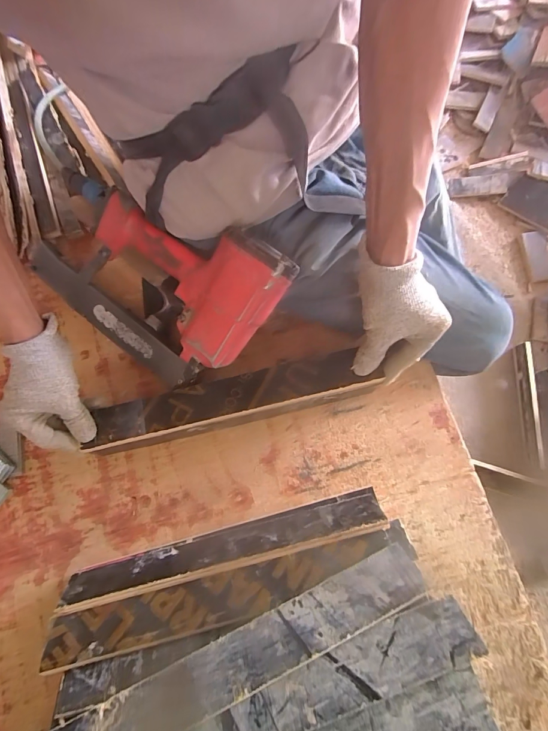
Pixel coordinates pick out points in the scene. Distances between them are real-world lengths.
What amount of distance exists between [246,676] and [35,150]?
0.760 metres

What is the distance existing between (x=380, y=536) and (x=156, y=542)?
0.263m

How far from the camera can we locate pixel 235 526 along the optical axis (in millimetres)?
409

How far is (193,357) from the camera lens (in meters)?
0.421

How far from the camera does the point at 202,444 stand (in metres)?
0.457

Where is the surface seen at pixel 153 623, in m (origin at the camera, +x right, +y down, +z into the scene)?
(-0.121, 0.259, 0.324)

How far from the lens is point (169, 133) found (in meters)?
0.341

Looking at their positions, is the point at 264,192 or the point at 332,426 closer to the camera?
the point at 264,192

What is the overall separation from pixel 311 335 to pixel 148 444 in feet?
0.908

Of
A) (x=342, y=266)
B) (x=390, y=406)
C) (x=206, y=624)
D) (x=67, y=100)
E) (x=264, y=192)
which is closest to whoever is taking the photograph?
(x=206, y=624)

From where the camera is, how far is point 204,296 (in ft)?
1.353

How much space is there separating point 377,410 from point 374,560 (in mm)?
195

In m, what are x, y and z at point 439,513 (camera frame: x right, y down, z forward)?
(0.208, 0.189, 0.448)

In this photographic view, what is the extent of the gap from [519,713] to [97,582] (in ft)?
1.618

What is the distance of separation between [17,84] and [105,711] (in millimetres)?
881

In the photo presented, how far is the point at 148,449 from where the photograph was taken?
44.8 centimetres

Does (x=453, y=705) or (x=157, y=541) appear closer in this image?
(x=453, y=705)

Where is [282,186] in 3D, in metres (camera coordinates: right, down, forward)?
(0.008, -0.194, 0.398)

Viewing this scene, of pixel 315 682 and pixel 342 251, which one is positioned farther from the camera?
pixel 342 251

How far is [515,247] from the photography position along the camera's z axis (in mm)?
1345

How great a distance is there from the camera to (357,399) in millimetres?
484

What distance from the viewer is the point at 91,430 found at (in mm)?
387

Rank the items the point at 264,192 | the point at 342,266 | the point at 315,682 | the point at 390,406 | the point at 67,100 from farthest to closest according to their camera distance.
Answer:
the point at 67,100 > the point at 390,406 > the point at 342,266 > the point at 264,192 > the point at 315,682
